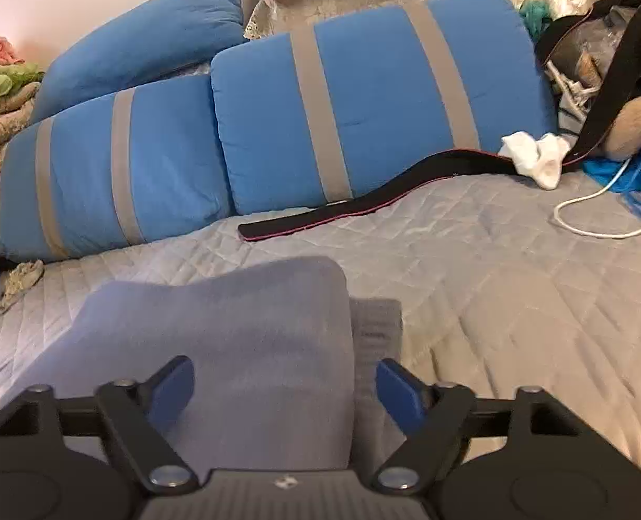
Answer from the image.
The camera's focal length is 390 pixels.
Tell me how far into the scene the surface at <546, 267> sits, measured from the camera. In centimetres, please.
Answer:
30.1
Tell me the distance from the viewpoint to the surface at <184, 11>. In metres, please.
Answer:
0.694
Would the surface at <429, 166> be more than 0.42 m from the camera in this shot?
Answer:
yes
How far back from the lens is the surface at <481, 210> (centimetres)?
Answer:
44.4
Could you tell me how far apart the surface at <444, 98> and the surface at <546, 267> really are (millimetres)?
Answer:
369
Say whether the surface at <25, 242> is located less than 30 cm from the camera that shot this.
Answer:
no
